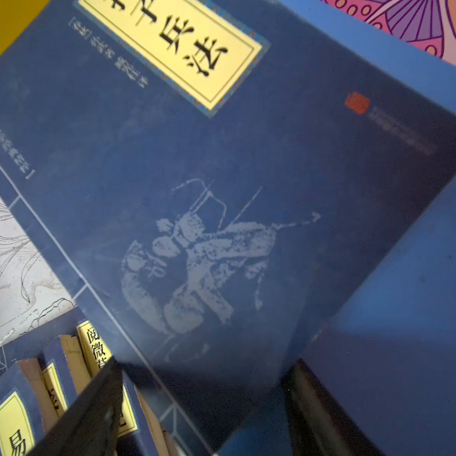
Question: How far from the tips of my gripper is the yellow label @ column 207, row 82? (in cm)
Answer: Distance is 10 cm.

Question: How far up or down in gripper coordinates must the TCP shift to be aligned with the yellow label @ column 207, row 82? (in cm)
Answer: Move 9 cm up.

